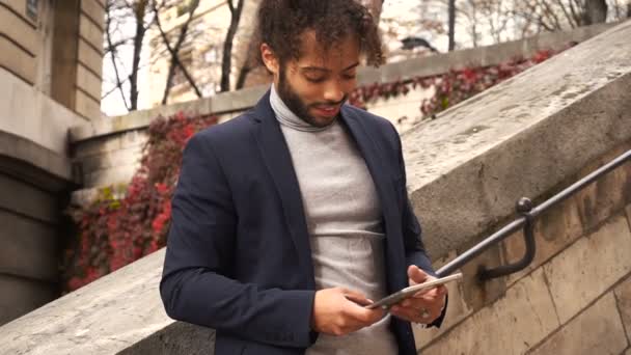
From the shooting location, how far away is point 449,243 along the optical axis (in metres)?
2.63

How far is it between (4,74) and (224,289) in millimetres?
8974

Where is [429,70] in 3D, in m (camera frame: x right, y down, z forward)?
(1.27, -1.20, 8.33)

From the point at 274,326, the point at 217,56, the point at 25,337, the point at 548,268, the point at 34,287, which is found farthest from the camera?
the point at 217,56

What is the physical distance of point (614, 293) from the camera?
3.35 meters

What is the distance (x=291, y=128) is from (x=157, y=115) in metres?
8.92

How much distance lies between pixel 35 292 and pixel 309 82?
946 cm

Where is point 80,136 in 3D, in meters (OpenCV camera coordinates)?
(-3.43, -0.60, 10.89)

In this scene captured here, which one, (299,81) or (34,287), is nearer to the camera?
(299,81)

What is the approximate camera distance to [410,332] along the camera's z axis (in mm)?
1644

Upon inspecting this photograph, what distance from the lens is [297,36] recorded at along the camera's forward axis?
156 centimetres

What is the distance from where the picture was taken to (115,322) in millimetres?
2166

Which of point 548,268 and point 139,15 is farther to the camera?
point 139,15

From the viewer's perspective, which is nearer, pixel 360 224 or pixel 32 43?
pixel 360 224

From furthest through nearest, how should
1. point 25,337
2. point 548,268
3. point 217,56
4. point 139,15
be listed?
point 217,56 → point 139,15 → point 548,268 → point 25,337

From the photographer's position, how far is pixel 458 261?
7.70 feet

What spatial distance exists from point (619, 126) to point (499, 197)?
2.96ft

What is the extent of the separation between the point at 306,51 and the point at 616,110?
7.45ft

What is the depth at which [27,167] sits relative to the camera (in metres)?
9.50

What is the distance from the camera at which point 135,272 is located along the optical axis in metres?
2.80

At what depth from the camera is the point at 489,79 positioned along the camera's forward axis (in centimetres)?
783

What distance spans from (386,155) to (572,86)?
2062 mm

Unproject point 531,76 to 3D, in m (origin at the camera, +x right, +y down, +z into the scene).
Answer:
(1.23, -0.57, 4.24)
